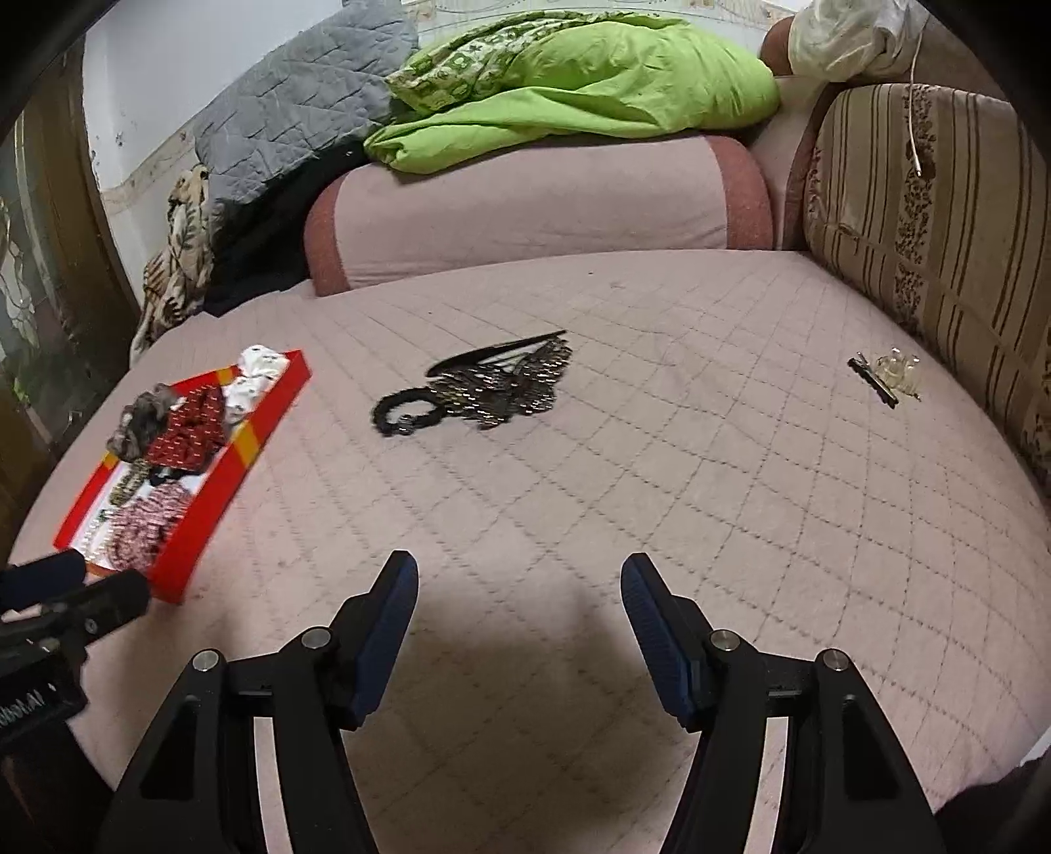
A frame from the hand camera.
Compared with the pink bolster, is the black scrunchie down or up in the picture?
down

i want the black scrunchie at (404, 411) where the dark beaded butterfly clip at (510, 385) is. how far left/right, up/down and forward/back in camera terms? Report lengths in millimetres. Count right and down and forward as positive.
81, -12, -42

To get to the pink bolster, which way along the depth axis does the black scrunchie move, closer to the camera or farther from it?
farther

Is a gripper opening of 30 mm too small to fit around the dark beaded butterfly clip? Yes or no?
yes

